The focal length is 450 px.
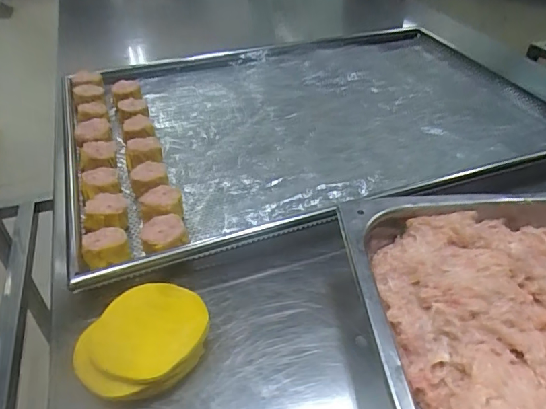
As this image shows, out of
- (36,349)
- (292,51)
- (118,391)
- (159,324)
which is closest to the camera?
(118,391)

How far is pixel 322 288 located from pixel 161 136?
31.1 centimetres

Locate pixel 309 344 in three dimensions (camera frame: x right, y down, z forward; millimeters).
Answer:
(29, 110, 351)

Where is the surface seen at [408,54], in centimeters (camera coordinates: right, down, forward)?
(23.7, -26.4, 77.1)

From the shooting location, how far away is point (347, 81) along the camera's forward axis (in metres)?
0.70

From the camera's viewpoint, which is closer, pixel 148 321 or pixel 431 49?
pixel 148 321

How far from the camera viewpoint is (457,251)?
0.34 meters

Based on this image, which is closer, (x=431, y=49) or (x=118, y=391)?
(x=118, y=391)

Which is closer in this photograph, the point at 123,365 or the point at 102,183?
the point at 123,365

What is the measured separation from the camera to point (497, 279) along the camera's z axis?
1.044 ft

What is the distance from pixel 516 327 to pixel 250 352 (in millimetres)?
193

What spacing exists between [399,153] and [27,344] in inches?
42.35

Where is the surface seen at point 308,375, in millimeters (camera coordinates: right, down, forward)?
(26, 126, 330)

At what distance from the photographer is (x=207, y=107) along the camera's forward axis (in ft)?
2.11

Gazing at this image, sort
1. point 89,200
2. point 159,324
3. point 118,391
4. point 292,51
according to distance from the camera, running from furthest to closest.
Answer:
1. point 292,51
2. point 89,200
3. point 159,324
4. point 118,391

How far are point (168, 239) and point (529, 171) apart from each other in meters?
0.41

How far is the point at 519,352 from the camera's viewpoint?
29.3cm

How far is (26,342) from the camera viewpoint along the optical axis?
1172 millimetres

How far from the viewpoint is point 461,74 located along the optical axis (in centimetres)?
72.3

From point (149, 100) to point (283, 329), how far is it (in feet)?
1.40

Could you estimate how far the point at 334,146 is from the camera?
0.56m

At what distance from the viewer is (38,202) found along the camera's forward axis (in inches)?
38.40

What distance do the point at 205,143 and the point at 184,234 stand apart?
209 millimetres
